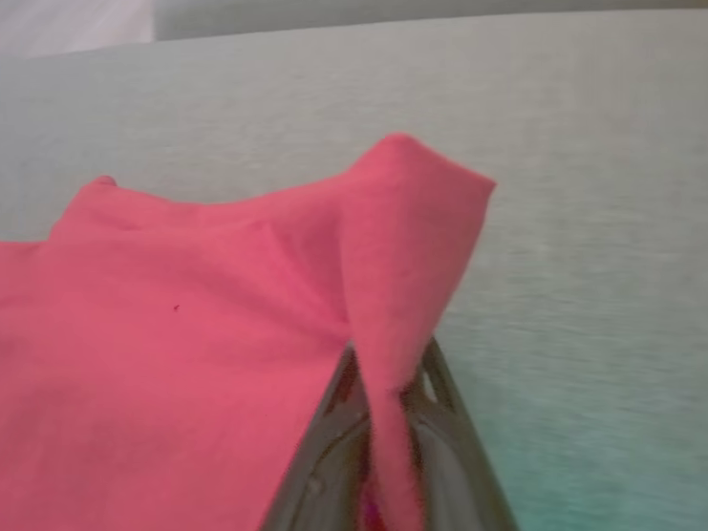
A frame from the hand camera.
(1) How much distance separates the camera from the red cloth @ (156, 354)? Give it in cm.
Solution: 14.9 cm
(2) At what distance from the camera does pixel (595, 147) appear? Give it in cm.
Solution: 19.0 cm
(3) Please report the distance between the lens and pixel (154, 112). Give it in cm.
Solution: 28.6 cm
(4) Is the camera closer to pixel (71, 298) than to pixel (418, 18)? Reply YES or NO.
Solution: YES
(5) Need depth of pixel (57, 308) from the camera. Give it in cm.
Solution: 17.0 cm
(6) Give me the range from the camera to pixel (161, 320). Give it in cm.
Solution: 15.7 cm
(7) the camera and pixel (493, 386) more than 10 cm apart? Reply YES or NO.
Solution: YES
